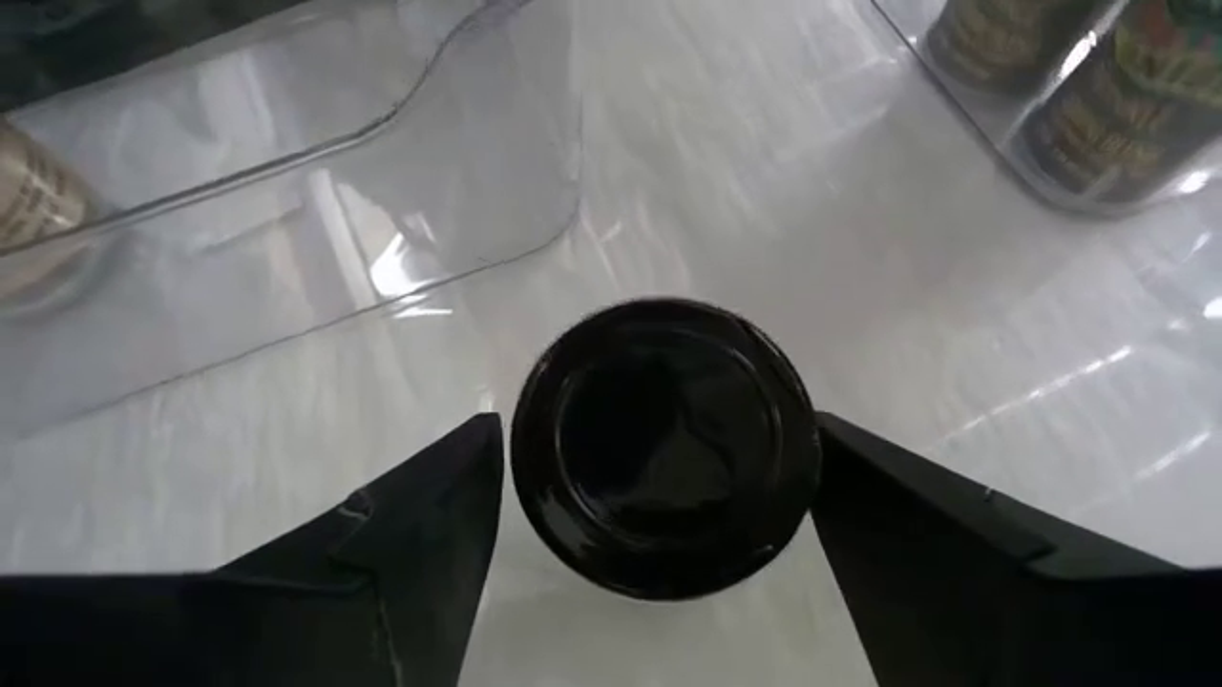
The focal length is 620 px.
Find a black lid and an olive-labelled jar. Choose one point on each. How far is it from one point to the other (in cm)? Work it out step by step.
Black lid: at (669, 445), depth: about 8.8 cm
Olive-labelled jar: at (1127, 121), depth: about 18.4 cm
Gap in the image plane: about 16.8 cm
Depth gap = 18.4 - 8.8 = 9.6 cm
Distance = sqrt(gap in the image plane^2 + depth gap^2) = sqrt(16.8^2 + 9.6^2) = 19.3 cm
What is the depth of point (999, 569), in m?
0.060
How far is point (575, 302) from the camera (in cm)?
21.6
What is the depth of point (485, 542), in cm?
9.3
